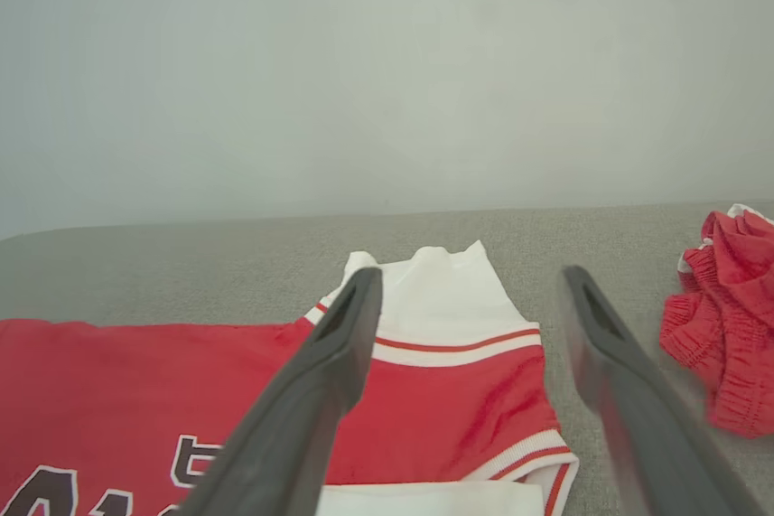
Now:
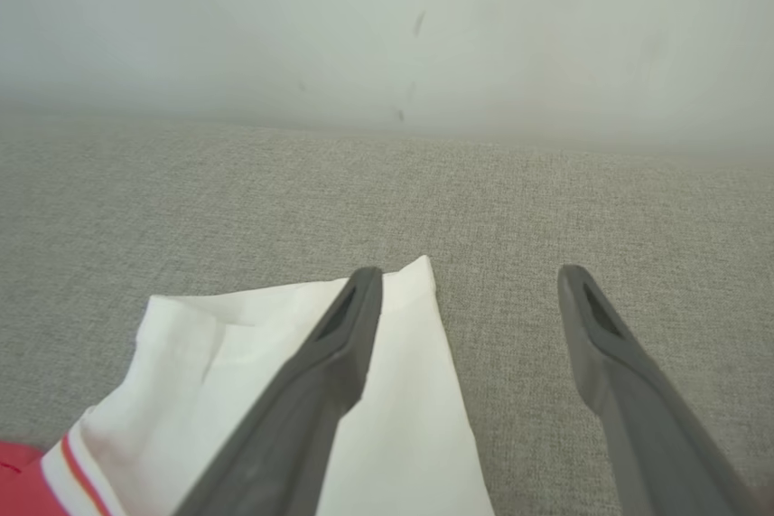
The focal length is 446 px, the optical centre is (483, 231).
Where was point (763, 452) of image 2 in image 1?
[662, 288]
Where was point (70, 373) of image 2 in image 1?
[284, 295]
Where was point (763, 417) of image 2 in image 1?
[663, 276]
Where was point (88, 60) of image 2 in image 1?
[239, 190]
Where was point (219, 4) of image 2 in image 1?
[333, 143]
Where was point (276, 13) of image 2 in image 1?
[368, 144]
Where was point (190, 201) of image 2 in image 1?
[332, 230]
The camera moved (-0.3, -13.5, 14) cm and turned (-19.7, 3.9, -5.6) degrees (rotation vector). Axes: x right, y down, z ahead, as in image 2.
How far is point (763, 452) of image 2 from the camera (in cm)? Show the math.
In image 1: (662, 288)
Lens distortion: small
With the camera's turn undone = (662, 288) rotated by (19.7, -3.9, 5.6) degrees = (630, 149)
Shift in y = 149 − 452 = -303 px
Pixels from centre = 149 − 231 = -82 px
Depth = (focal length × move down − pixels from centre × move ahead) / shift = (446 × (-13.5) − (-82) × 14) / (-303) = (-6021 − (-1148)) / (-303) = -4873 / (-303) = 16.1 cm
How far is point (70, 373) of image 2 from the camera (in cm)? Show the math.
In image 1: (284, 295)
Lens distortion: too large to triangulate
Estimated depth ≈ 17.0 cm
